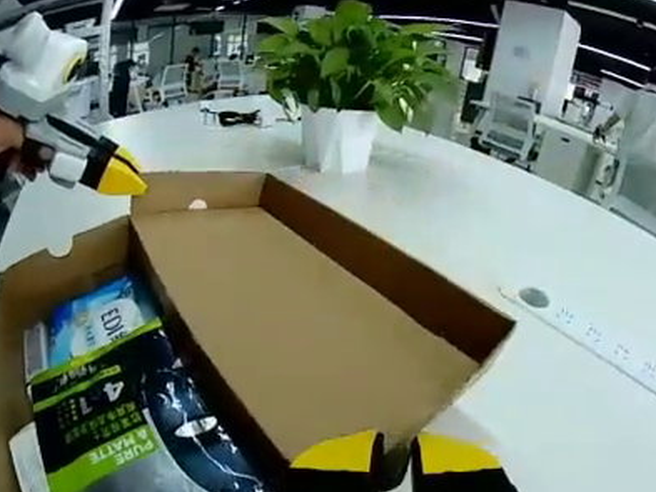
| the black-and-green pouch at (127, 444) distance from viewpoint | 14.0cm |
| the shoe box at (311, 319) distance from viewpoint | 22.0cm |
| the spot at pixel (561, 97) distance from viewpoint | 438.5cm |
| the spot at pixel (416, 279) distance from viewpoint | 24.1cm |
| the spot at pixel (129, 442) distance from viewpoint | 14.1cm |
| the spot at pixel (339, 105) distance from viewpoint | 57.9cm |
